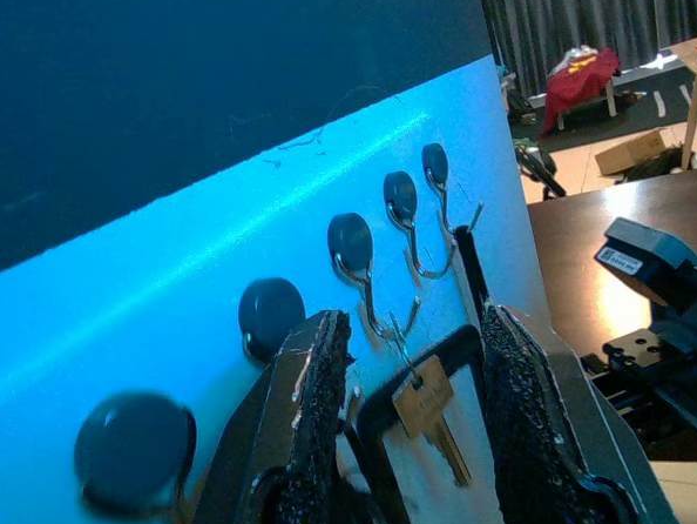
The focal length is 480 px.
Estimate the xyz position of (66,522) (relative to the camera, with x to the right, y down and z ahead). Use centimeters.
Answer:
(-4.6, 4.3, 7.9)

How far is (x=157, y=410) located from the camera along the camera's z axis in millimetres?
90

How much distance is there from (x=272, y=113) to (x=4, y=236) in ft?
0.227

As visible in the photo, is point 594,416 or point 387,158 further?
point 387,158

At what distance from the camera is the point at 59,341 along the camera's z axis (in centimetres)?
7.9

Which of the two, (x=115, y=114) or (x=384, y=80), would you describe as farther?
(x=384, y=80)

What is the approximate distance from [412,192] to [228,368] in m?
0.100

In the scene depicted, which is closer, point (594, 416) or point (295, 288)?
point (594, 416)

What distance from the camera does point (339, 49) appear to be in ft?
0.489

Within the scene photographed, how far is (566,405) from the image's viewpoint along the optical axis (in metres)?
0.073

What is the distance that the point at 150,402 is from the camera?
8.9 cm

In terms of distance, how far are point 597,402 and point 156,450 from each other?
79 mm

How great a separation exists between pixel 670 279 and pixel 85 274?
293mm

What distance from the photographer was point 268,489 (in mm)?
66

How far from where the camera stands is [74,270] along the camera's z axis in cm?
8.5

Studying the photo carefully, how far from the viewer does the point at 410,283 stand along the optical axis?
0.170m

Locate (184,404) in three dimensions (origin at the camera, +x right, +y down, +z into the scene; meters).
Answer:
(-0.032, 0.028, 0.093)
